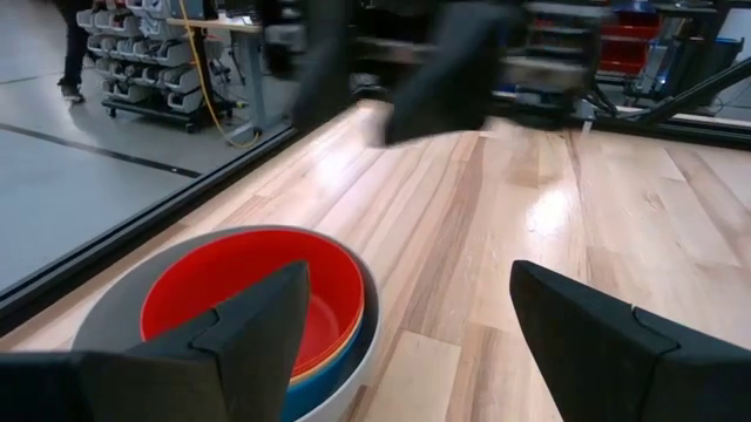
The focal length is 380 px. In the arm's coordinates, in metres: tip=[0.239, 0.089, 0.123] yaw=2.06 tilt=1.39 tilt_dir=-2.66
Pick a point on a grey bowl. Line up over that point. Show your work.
Grey bowl: at (124, 307)
Spot straight below the gripper: below the image
Offset right in the image ≈ -0.150 m
Offset up in the image ≈ 0.070 m
Image right, in the arm's axes = (cos(yaw), sin(yaw)) = (cos(2.06), sin(2.06)) = (-0.470, 0.883)
Image up, in the arm's axes = (-sin(yaw), cos(yaw)) = (-0.883, -0.470)
Move = offset right × image right + offset up × image up = -0.150 × (-0.470, 0.883) + 0.070 × (-0.883, -0.470) = (0.009, -0.165) m
New position = tip + move = (0.239, 0.089) + (0.009, -0.165) = (0.248, -0.076) m
Distance to move = √(0.009² + (-0.165)²) = 0.165 m
Already lined up (within 0.02 m)? 0.165 ≥ 0.02, so no
